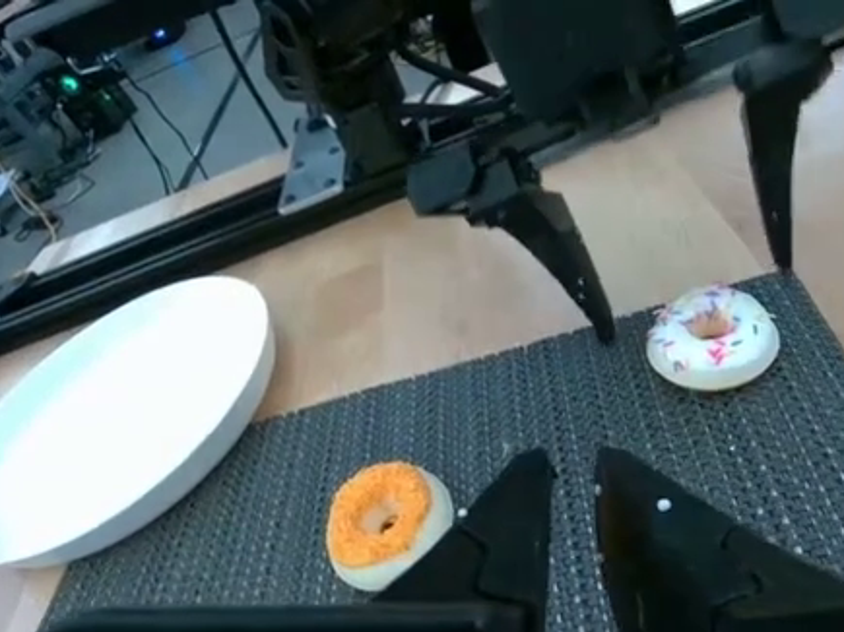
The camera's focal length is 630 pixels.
Query: What two moves in the plane perpendicular to the gripper's axis would put the TCP in line with the orange donut at (x=387, y=518)?
Result: 55 millimetres to the left; 84 millimetres down.
Query: how far forward along the tool axis is the orange donut at (x=387, y=518) relative to the finger tips
Result: About 106 millimetres.
